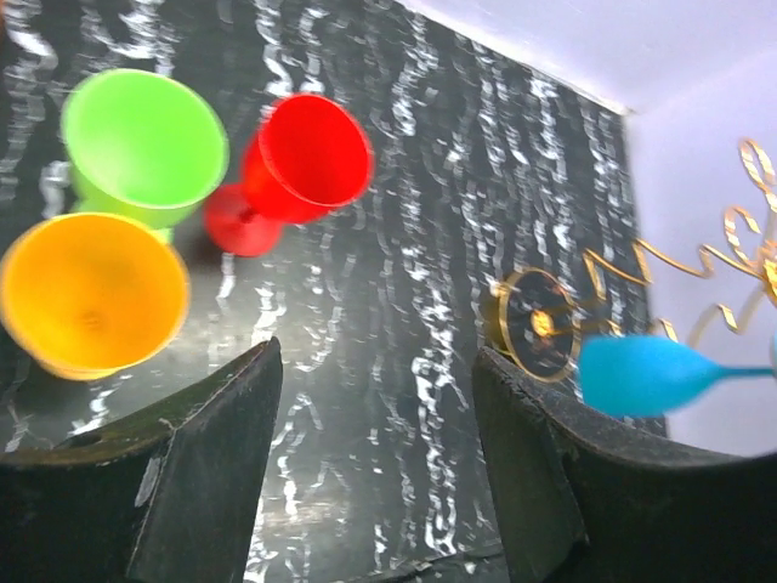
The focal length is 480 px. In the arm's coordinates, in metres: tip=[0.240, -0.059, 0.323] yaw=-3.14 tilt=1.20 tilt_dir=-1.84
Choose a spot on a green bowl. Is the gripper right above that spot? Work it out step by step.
Green bowl: pixel (147, 146)
Going straight down, the gripper lands at: (170, 389)
Error right in the picture ≈ -0.056 m
Error up in the picture ≈ 0.143 m
Picture right, in the arm's axes = (cos(yaw), sin(yaw)) = (cos(-3.14), sin(-3.14)) = (-1.000, -0.002)
Picture up, in the arm's axes = (-sin(yaw), cos(yaw)) = (0.002, -1.000)
Move = error right · picture right + error up · picture up = -0.056 · (-1.000, -0.002) + 0.143 · (0.002, -1.000) = (0.056, -0.143) m
Target = tip + move = (0.240, -0.059) + (0.056, -0.143) = (0.296, -0.202) m
Length of the move = √(0.056² + (-0.143)²) = 0.154 m
Lined up (within 0.02 m)? 0.154 ≥ 0.02, so no
